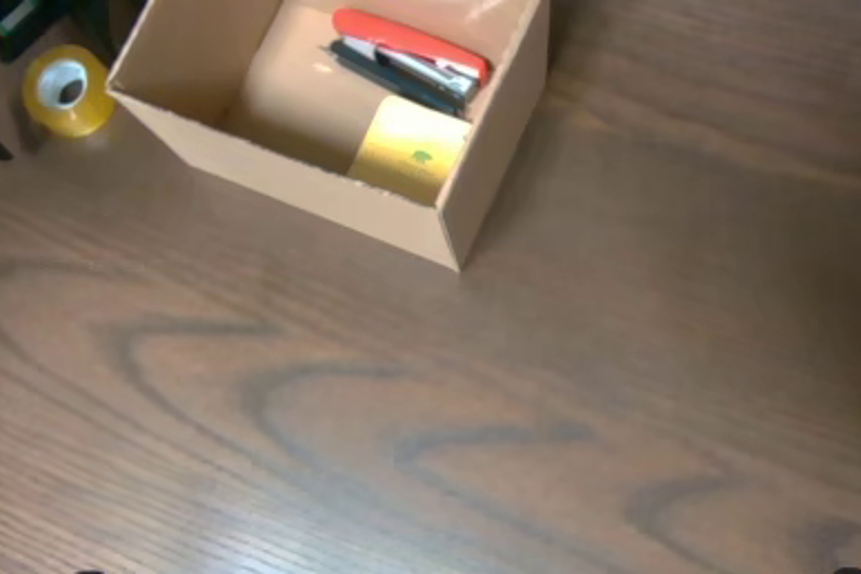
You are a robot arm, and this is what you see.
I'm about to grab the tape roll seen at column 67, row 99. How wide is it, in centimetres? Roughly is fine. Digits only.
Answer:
6
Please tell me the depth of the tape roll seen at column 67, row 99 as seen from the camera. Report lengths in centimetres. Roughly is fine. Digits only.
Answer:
47
